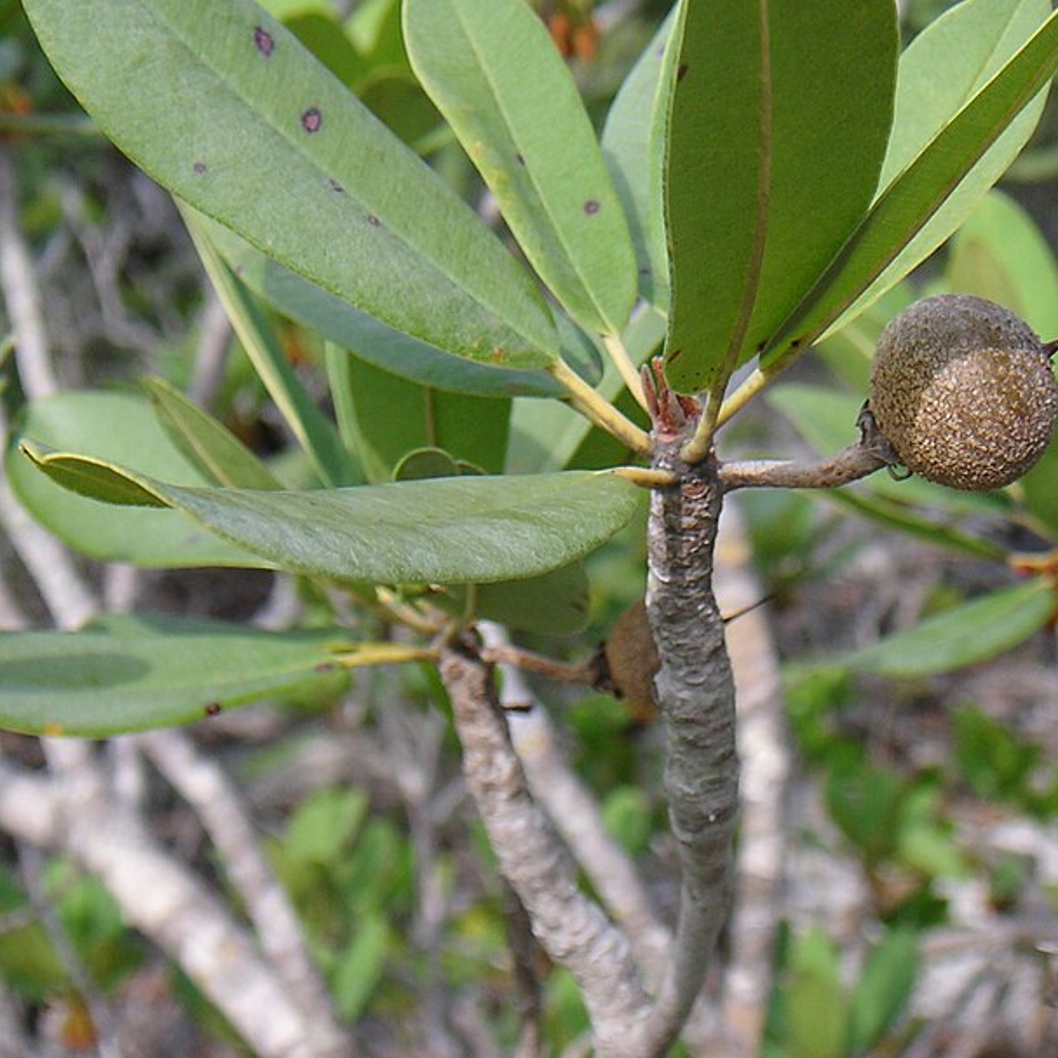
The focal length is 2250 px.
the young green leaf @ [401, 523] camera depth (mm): 339
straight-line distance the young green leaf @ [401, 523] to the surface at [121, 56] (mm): 98
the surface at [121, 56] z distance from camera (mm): 376
